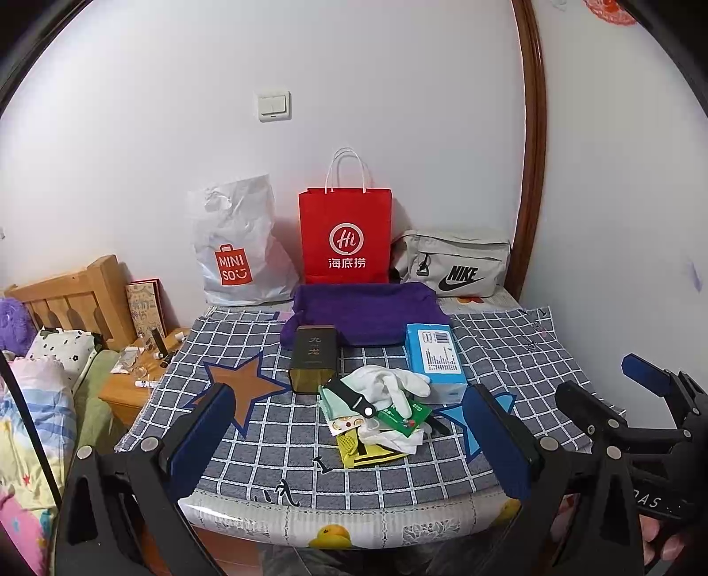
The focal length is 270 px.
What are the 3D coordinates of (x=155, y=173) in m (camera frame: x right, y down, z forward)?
(-0.606, -0.418, 0.610)

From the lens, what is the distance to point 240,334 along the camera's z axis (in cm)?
57.9

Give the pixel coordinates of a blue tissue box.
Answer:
(436, 360)

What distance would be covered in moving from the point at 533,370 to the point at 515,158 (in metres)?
0.668

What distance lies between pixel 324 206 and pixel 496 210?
0.569 m

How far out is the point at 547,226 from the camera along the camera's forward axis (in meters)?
0.674

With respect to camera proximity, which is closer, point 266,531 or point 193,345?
point 266,531

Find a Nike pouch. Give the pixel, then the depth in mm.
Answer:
[455, 264], 691 mm

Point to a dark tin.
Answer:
(314,358)

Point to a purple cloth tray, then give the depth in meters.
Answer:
[367,310], 0.668 meters

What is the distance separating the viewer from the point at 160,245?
73.2cm

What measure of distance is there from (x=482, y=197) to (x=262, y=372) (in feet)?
2.604

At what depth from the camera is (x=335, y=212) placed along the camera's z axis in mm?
631

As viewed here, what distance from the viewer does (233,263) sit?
587 millimetres

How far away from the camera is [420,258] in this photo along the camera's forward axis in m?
0.709

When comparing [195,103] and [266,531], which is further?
[195,103]

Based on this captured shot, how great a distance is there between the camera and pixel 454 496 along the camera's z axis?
27.9cm

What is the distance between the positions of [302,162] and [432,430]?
0.703 metres

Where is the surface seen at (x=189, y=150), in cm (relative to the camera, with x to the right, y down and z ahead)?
(-47.0, -46.1, 59.7)

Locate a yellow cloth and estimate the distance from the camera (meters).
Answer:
[367,452], 0.341 meters

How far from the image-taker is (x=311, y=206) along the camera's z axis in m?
0.622

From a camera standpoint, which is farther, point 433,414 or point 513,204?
point 513,204

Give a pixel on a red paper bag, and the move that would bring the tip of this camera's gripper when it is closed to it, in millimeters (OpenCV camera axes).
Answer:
(344, 239), offset (-12, -206, 535)
